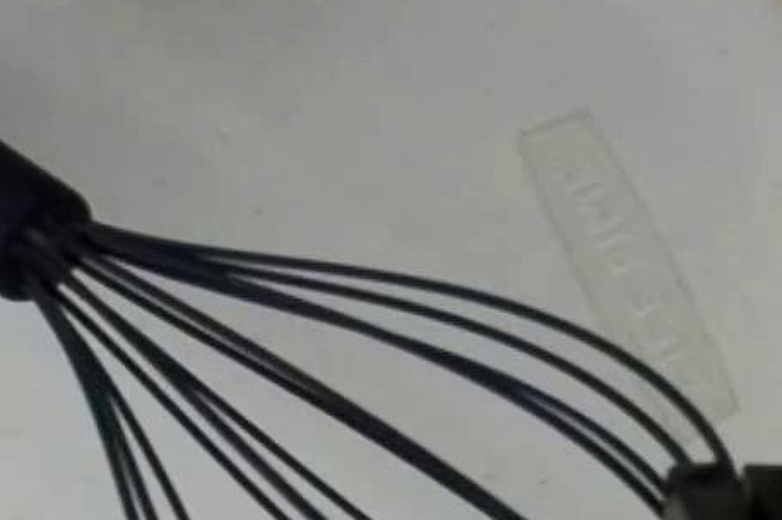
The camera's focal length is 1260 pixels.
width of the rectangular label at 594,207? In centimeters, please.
1.9cm.

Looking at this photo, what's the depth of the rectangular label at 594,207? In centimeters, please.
26.7cm.

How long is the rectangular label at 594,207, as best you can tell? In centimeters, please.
6.9cm.

